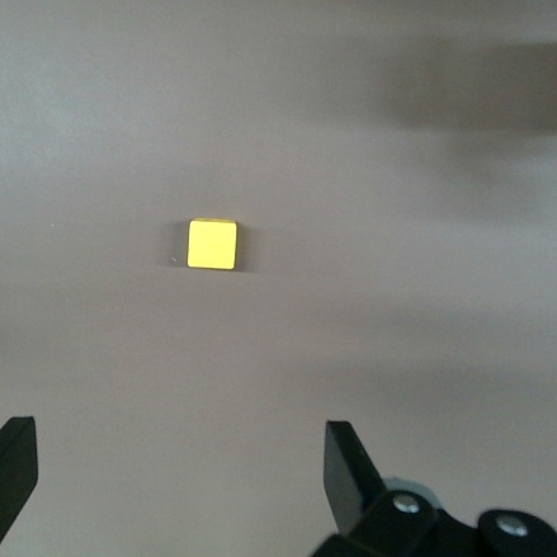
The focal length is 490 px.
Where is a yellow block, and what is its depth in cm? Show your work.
Location: (212, 236)
Edge pixels: (210, 268), (213, 219)
Span in pixels = sqrt((213 - 210)^2 + (268 - 219)^2) = 49 px
Real span ≈ 5.2 cm
Depth = focal length * real span / span in pixels = 490 * 5.2 / 49 = 52.0 cm
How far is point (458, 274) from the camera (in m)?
0.57
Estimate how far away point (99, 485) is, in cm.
62.4
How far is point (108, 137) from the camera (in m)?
0.57
